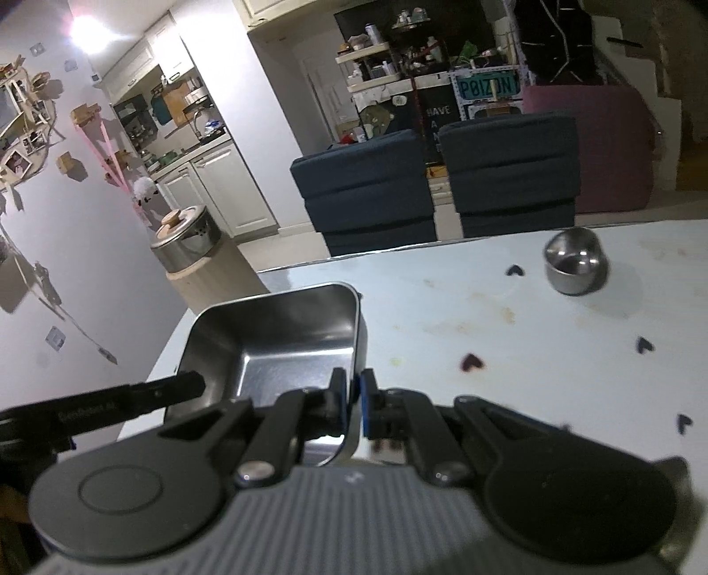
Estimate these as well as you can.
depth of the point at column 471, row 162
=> 0.75 m
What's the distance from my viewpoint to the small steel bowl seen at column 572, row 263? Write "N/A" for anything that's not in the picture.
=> 0.40 m
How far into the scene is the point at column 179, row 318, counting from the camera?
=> 1.07 m
